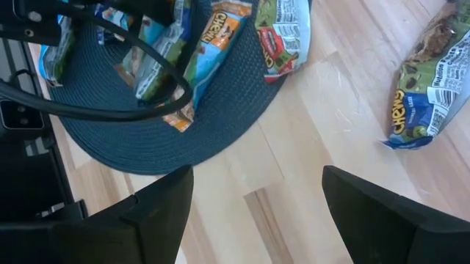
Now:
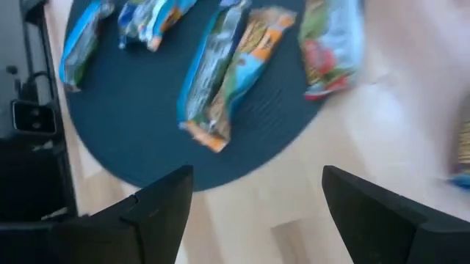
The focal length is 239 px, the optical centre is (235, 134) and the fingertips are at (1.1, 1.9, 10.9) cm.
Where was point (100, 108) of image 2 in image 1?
[83, 100]
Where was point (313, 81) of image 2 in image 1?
[269, 65]
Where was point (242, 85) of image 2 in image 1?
[205, 71]
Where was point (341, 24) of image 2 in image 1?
[290, 11]
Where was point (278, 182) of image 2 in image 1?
[245, 157]
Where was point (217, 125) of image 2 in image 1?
[182, 108]
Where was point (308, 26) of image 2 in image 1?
[261, 15]
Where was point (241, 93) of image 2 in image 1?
[205, 79]
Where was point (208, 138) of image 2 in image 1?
[175, 120]
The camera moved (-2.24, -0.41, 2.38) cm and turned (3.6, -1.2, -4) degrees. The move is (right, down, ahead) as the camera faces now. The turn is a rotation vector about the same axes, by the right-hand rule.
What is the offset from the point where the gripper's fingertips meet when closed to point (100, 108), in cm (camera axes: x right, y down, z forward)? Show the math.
Same point in image 1: (83, 100)
Lens distortion: small
With the camera's turn undone = (83, 100) rotated by (-3.6, 1.2, 4) degrees = (93, 105)
Parallax in x = 93 - 100 = -7 px, too small to triangulate
Depth by eye ≈ 28.9 cm
Right of the camera ≈ -16.5 cm
Down from the camera ≈ -3.2 cm
From the fingertips = (right, down, depth) - fingertips = (-16.5, -3.2, 28.9) - (1.1, 1.9, 10.9) = (-17.6, -5.1, 18.0) cm
Between the fingers? no
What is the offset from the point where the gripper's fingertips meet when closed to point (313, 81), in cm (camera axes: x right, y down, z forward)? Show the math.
Same point in image 1: (269, 65)
Lens distortion: small
With the camera's turn undone = (269, 65) rotated by (-3.6, 1.2, 4) degrees = (278, 83)
Parallax in x = 278 - 313 = -35 px
Pixels from centre = 278 - 235 = 43 px
Depth = (focal length · move right - pixels from centre · move ahead) / parallax = (239 · (-2.24) - 43 · 2.38) / (-35) = (-535.36 - 102.34) / (-35) = -637.7 / (-35) = 18.2 cm
Right of the camera = (x - centre x) · depth / focal length = (313 - 235) · 18.2 / 239 = 5.9 cm
Down from the camera = (y - centre y) · depth / focal length = (81 - 134) · 18.2 / 239 = -4.0 cm
From the fingertips = (right, down, depth) - fingertips = (5.9, -4.0, 18.2) - (1.1, 1.9, 10.9) = (4.8, -5.9, 7.3) cm
Between the fingers? no
